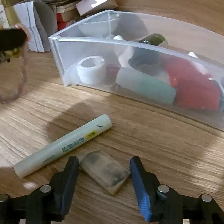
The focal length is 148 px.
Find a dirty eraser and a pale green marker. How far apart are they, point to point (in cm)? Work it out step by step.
Dirty eraser: pixel (105, 171), depth ≈ 11.9 cm
Pale green marker: pixel (62, 145), depth ≈ 13.1 cm
Offset across the image ≈ 4.4 cm
Depth offset = 13.1 - 11.9 = 1.2 cm
Distance = √(offset across the image² + depth offset²) = √(4.4² + 1.2²) = 4.6 cm
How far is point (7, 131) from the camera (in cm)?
16.6
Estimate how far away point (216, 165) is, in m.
0.115
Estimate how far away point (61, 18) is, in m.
0.261
